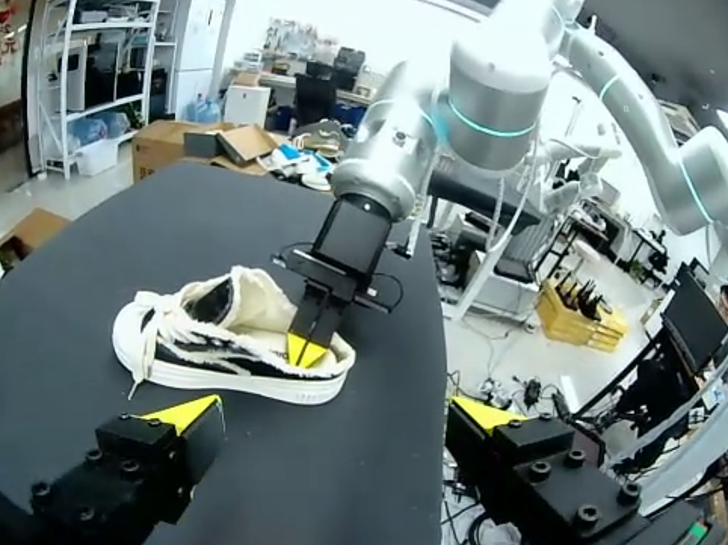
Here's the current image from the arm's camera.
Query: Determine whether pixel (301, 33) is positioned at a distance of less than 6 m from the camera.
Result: Yep.
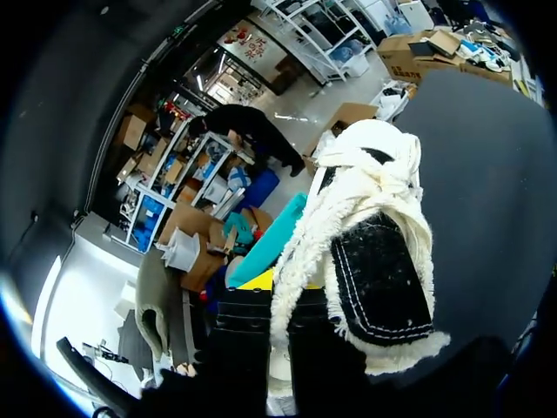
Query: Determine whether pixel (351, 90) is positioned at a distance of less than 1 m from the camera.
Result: Nope.
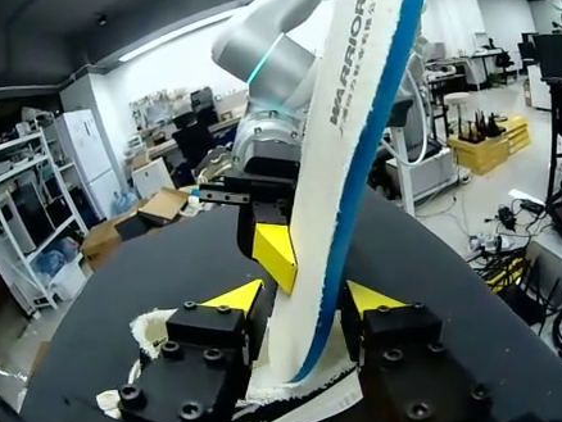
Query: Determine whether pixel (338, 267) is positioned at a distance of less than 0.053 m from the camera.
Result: Nope.
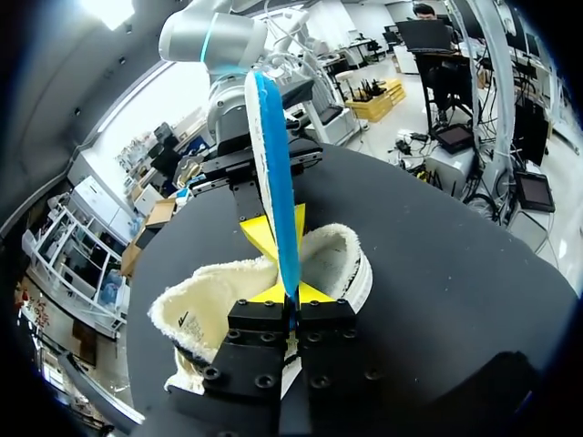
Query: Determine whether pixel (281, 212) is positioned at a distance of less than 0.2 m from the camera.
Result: Yep.
